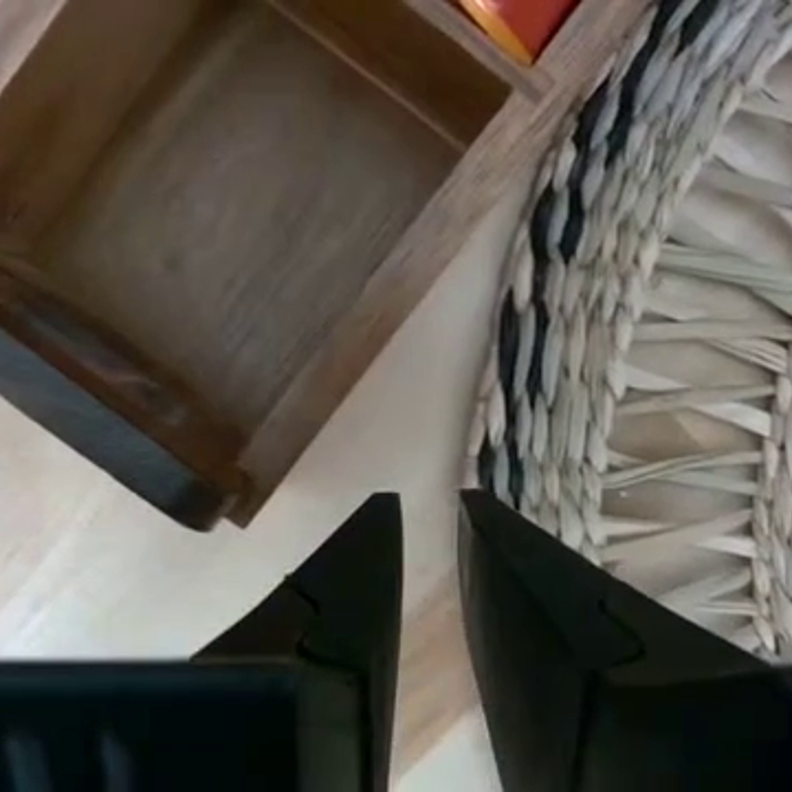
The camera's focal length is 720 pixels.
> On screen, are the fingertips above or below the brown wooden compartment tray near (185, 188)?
Below
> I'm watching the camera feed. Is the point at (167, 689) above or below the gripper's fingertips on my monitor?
Below
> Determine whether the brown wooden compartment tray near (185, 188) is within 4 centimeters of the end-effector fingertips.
No
